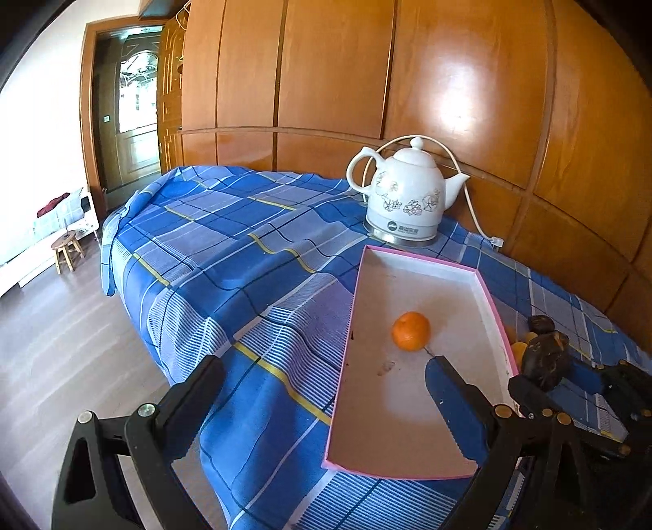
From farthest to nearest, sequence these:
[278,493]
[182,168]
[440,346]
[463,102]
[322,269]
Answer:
[182,168]
[463,102]
[322,269]
[440,346]
[278,493]

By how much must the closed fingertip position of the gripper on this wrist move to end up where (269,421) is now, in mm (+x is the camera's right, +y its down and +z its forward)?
(-44, 78, 51)

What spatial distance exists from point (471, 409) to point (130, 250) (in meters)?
0.551

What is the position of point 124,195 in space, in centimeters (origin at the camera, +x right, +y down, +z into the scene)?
(-318.3, -141.8, 287.9)

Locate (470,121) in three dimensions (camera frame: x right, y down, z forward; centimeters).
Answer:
(33.4, -36.9, 40.6)

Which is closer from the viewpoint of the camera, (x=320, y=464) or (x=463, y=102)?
(x=320, y=464)

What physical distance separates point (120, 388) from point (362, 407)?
1.008m

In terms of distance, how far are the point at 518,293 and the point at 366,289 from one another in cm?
31.3

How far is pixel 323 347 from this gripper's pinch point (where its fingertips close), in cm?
12.8

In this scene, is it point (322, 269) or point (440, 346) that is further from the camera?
point (322, 269)

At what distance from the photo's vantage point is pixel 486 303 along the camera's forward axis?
0.296 metres

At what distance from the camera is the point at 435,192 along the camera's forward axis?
1.287ft

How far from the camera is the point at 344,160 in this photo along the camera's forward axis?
0.661 metres

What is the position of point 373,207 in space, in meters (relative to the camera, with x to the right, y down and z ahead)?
(0.094, -0.146, 0.455)

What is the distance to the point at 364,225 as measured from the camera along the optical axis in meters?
0.502

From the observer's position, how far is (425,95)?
1.414 feet

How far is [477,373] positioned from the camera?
23.0cm

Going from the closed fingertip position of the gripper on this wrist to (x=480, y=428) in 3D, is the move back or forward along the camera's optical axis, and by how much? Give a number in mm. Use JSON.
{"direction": "back", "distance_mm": 71}

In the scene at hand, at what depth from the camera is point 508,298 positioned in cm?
35.0

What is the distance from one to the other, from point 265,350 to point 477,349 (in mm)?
249

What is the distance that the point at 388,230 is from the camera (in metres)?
0.448

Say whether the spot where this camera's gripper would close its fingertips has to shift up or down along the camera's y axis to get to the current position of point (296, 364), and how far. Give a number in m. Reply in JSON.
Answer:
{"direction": "down", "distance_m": 0.041}

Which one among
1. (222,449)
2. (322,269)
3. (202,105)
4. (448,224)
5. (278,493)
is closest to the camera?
(278,493)

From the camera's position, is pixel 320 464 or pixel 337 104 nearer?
pixel 320 464

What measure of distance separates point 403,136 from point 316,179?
11.83 inches

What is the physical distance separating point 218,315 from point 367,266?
224mm

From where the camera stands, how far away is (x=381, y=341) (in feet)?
0.871
